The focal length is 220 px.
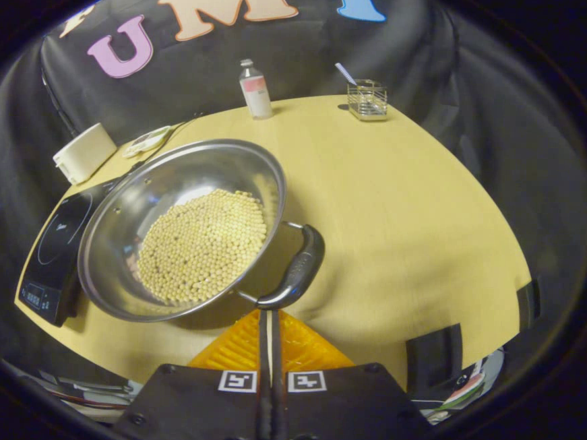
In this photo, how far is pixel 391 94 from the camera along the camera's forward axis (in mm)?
574

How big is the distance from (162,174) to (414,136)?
0.486 m

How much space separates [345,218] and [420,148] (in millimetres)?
256

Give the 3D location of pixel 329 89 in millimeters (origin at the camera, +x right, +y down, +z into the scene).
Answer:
(132, -477, 585)

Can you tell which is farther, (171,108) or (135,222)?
(171,108)

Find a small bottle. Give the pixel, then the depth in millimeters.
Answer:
(255, 89), 435 millimeters

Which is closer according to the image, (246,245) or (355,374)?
(355,374)

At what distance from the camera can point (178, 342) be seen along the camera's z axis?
0.554 feet

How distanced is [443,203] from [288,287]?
262 millimetres

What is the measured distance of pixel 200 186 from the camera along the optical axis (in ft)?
1.005

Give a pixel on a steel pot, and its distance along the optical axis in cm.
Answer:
(160, 198), 29.0 cm

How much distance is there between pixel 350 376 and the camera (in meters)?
0.064

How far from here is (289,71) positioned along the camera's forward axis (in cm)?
52.0

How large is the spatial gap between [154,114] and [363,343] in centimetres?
90.7

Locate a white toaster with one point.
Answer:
[84,159]

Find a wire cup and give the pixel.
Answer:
(367, 100)

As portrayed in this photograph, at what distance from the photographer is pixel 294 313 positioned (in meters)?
0.190

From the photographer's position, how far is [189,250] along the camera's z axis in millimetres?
241

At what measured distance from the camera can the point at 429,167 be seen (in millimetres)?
311

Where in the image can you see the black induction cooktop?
(52, 242)

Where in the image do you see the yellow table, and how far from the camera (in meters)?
[409,198], 0.272 meters

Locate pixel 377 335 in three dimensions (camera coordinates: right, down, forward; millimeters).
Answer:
(81, 119, 164)

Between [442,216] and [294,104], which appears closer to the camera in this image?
[442,216]
